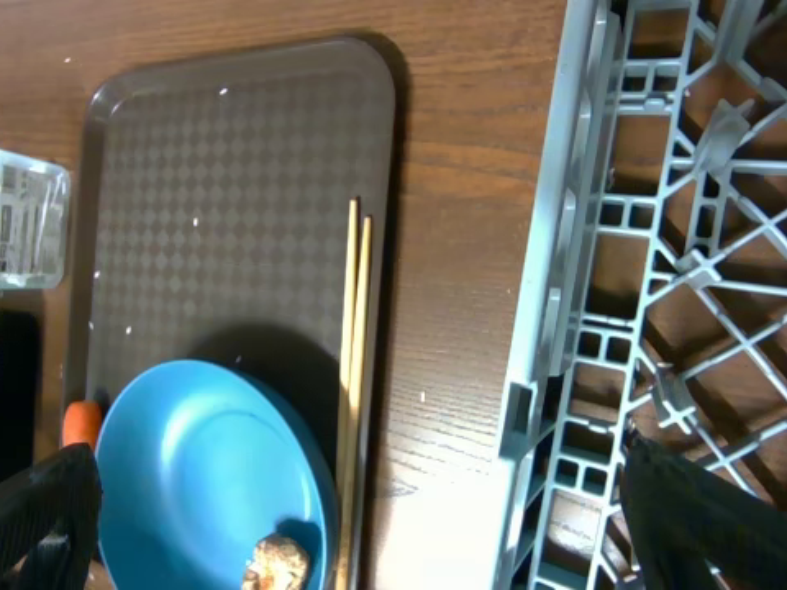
The gap from the gripper tips to the bowl at [212, 466] is around 33.4 cm.
